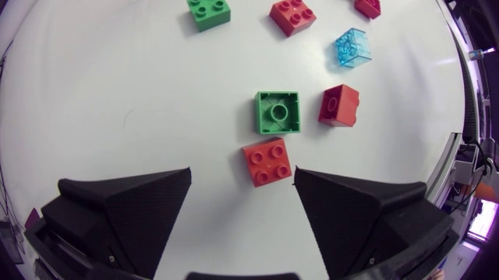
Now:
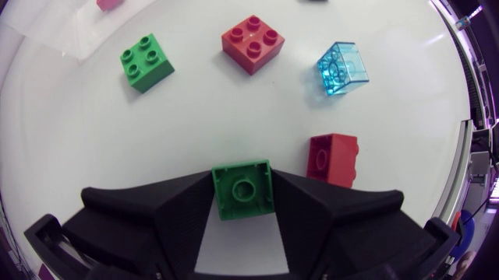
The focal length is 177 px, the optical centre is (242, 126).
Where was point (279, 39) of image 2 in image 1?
[313, 16]
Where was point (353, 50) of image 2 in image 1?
[364, 36]
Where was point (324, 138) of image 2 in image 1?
[336, 88]
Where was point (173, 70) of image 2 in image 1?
[229, 20]
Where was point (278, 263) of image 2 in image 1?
[286, 194]
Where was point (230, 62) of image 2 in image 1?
[273, 24]
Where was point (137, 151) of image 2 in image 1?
[186, 75]
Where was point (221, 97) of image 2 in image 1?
[264, 47]
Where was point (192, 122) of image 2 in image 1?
[240, 60]
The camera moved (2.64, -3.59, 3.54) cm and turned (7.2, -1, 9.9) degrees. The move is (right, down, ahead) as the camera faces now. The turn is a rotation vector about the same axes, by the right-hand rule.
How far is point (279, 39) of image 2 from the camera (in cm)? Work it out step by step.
Match in image 1: (313, 16)
Lens distortion: too large to triangulate
Depth ≈ 10.9 cm
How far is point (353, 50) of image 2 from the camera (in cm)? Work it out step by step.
Match in image 1: (364, 36)
Lens distortion: too large to triangulate
Depth ≈ 9.8 cm
